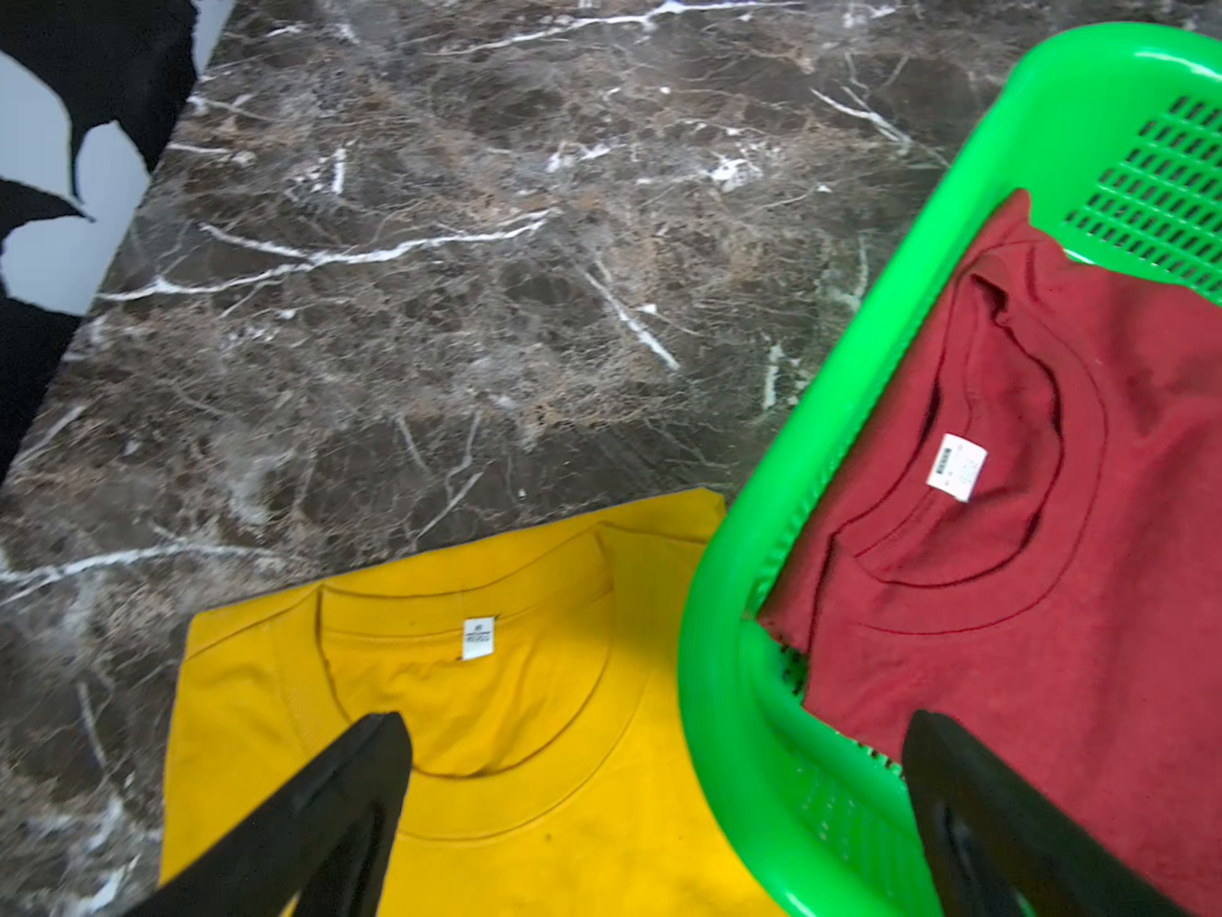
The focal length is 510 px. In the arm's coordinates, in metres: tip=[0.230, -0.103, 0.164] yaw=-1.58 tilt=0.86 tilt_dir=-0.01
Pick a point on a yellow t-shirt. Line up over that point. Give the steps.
Yellow t-shirt: at (556, 816)
Going straight down, the gripper lands at: (653, 698)
Offset right in the picture: about -0.040 m
Offset up in the picture: about -0.041 m
Picture right, in the arm's axes = (cos(yaw), sin(yaw)) = (cos(-1.58), sin(-1.58)) = (-0.009, -1.000)
Picture up, in the arm's axes = (-sin(yaw), cos(yaw)) = (1.000, -0.009)
Move = offset right * picture right + offset up * picture up = -0.040 * (-0.009, -1.000) + (-0.041) * (1.000, -0.009) = (-0.041, 0.040) m
Goal = tip + move = (0.230, -0.103) + (-0.041, 0.040) = (0.189, -0.063) m
Length of the move = sqrt((-0.041)^2 + 0.040^2) = 0.057 m
Lined up already (within 0.02 m)? 0.057 >= 0.02, so no
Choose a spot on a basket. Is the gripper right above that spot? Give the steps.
Basket: at (1197, 163)
Going straight down, the gripper lands at: (653, 698)
Offset right in the picture: about 0.256 m
Offset up in the picture: about 0.215 m
Picture right, in the arm's axes = (cos(yaw), sin(yaw)) = (cos(-1.58), sin(-1.58)) = (-0.009, -1.000)
Picture up, in the arm's axes = (-sin(yaw), cos(yaw)) = (1.000, -0.009)
Move = offset right * picture right + offset up * picture up = 0.256 * (-0.009, -1.000) + 0.215 * (1.000, -0.009) = (0.213, -0.258) m
Goal = tip + move = (0.230, -0.103) + (0.213, -0.258) = (0.443, -0.361) m
Length of the move = sqrt(0.213^2 + (-0.258)^2) = 0.335 m
Lined up (within 0.02 m)? 0.335 >= 0.02, so no
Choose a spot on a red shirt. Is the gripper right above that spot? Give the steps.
Red shirt: at (1136, 613)
Going straight down, the gripper lands at: (653, 698)
Offset right in the picture: about 0.201 m
Offset up in the picture: about 0.031 m
Picture right, in the arm's axes = (cos(yaw), sin(yaw)) = (cos(-1.58), sin(-1.58)) = (-0.009, -1.000)
Picture up, in the arm's axes = (-sin(yaw), cos(yaw)) = (1.000, -0.009)
Move = offset right * picture right + offset up * picture up = 0.201 * (-0.009, -1.000) + 0.031 * (1.000, -0.009) = (0.029, -0.201) m
Goal = tip + move = (0.230, -0.103) + (0.029, -0.201) = (0.259, -0.304) m
Length of the move = sqrt(0.029^2 + (-0.201)^2) = 0.203 m
Lined up (within 0.02 m)? 0.203 >= 0.02, so no
